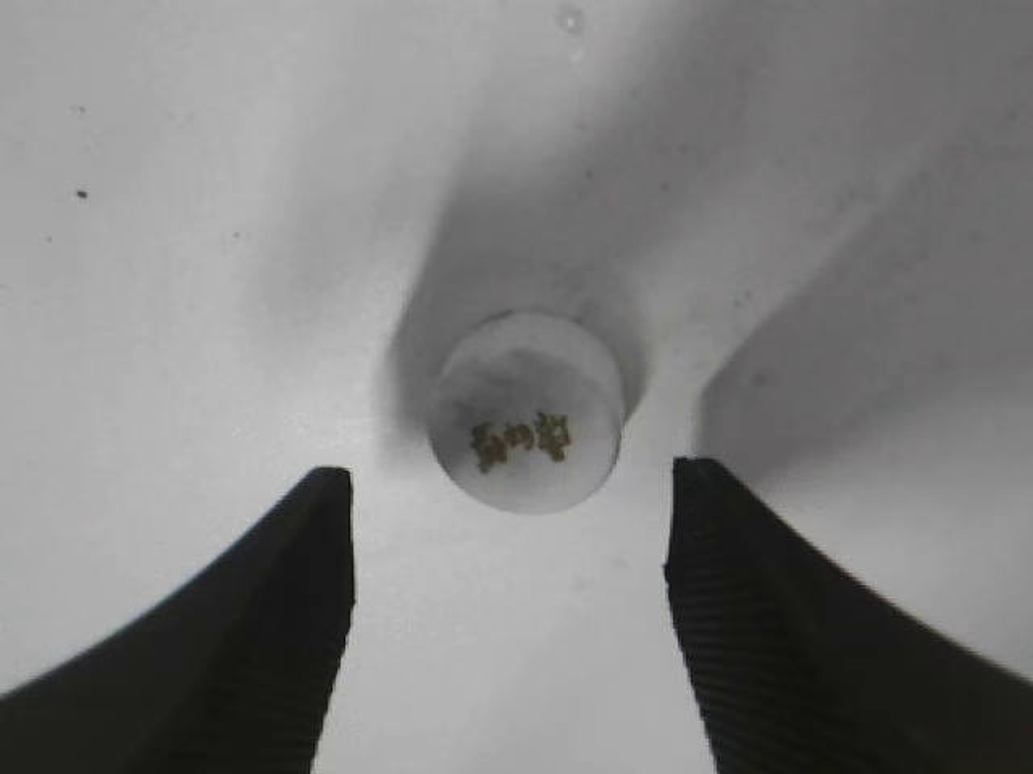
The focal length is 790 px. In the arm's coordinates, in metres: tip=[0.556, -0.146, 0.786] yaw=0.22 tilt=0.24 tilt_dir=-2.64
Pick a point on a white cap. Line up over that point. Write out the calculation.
White cap: pixel (526, 413)
Spot straight below the gripper: (522, 493)
Error right in the image ~ 0.002 m
Error up in the image ~ 0.023 m
Image right, in the arm's axes = (cos(yaw), sin(yaw)) = (cos(0.22), sin(0.22)) = (0.976, 0.218)
Image up, in the arm's axes = (-sin(yaw), cos(yaw)) = (-0.218, 0.976)
Move = error right * image right + error up * image up = 0.002 * (0.976, 0.218) + 0.023 * (-0.218, 0.976) = (-0.003, 0.023) m
New position = tip + move = (0.556, -0.146) + (-0.003, 0.023) = (0.553, -0.123) m
Distance to move = sqrt((-0.003)**2 + 0.023**2) = 0.023 m
Lined up to begin with (within 0.02 m)? 0.023 >= 0.02, so no
